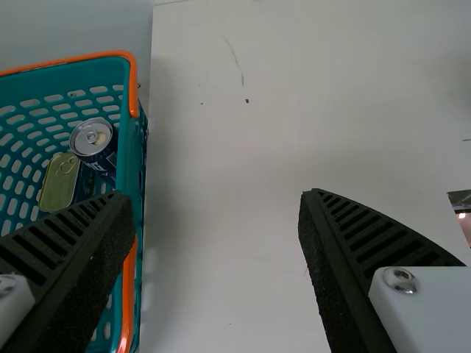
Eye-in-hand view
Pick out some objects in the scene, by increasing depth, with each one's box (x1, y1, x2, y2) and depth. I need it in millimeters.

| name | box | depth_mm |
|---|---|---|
| dark blue soda can | [69, 118, 118, 188] | 347 |
| teal plastic basket | [0, 51, 147, 353] | 421 |

